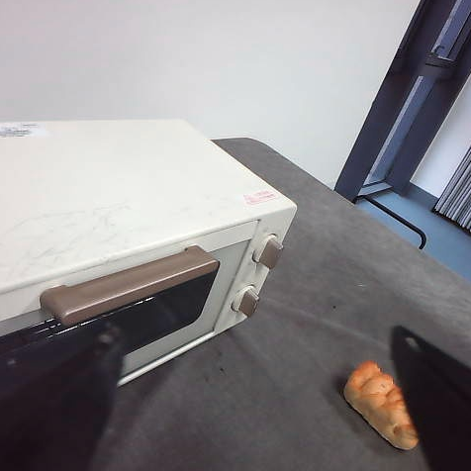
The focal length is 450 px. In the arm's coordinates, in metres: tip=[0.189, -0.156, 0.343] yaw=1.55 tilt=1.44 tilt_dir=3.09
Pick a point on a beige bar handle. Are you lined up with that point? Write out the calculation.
Beige bar handle: at (76, 303)
Spot straight below the gripper: below the picture
Gap right in the picture ≈ -0.088 m
Gap up in the picture ≈ 0.134 m
Picture right, in the arm's axes = (cos(yaw), sin(yaw)) = (cos(1.55), sin(1.55)) = (0.021, 1.000)
Picture up, in the arm's axes = (-sin(yaw), cos(yaw)) = (-1.000, 0.021)
Move = gap right × picture right + gap up × picture up = -0.088 × (0.021, 1.000) + 0.134 × (-1.000, 0.021) = (-0.136, -0.085) m
Goal = tip + move = (0.189, -0.156) + (-0.136, -0.085) = (0.053, -0.241) m
Distance to move = √((-0.136)² + (-0.085)²) = 0.160 m
Lined up (within 0.02 m)? 0.160 ≥ 0.02, so no
